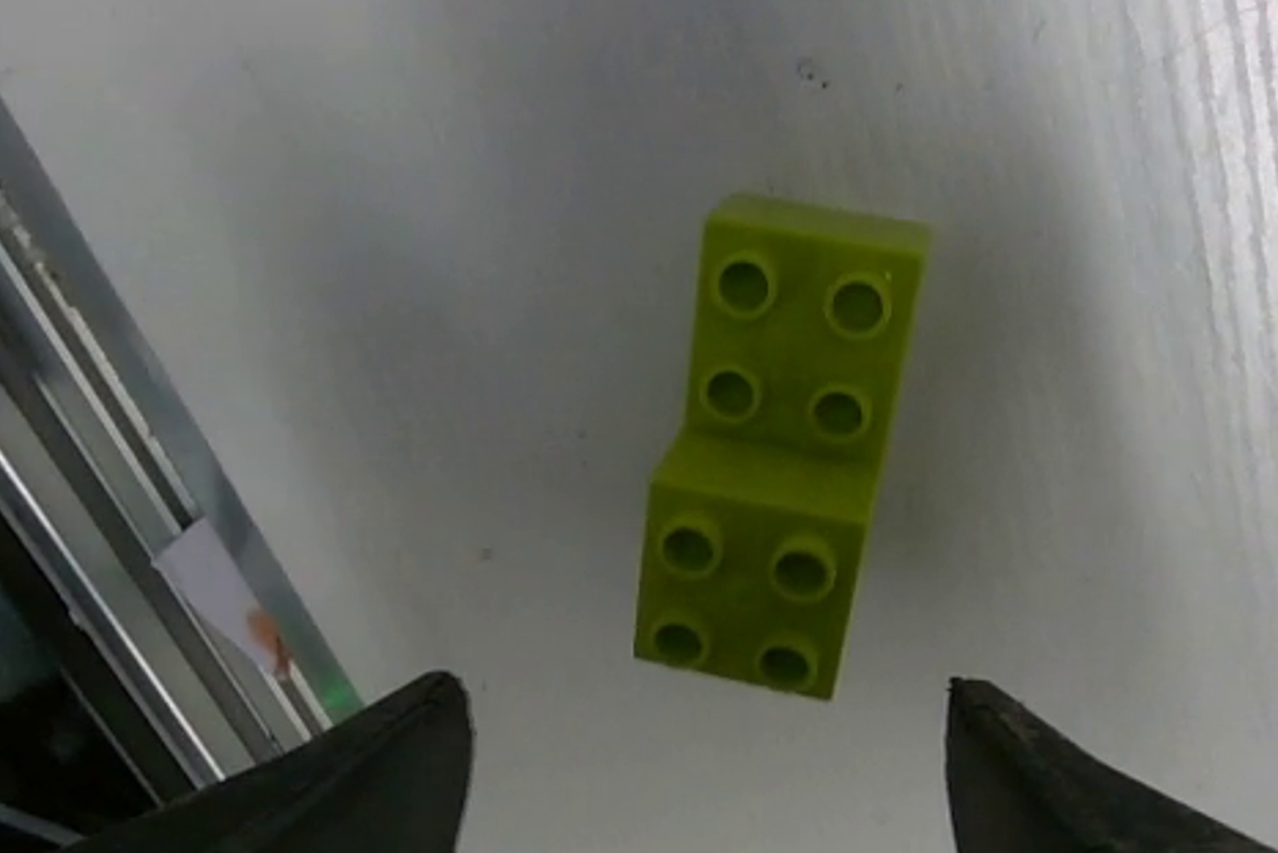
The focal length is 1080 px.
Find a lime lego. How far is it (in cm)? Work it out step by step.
Location: (777, 448)
Endpoints: (724, 677), (823, 208)
Size in pixels = sqrt((823 - 724)**2 + (677 - 208)**2) = 479 px
True size ~ 7.0 cm
Distance from the camera = focal length * true size / size in pixels = 1080 * 7.0 / 479 = 15.8 cm
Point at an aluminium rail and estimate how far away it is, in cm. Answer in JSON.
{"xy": [50, 434], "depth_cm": 21.4}
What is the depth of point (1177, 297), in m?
0.159
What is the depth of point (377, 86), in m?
0.168
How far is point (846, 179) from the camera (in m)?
0.161
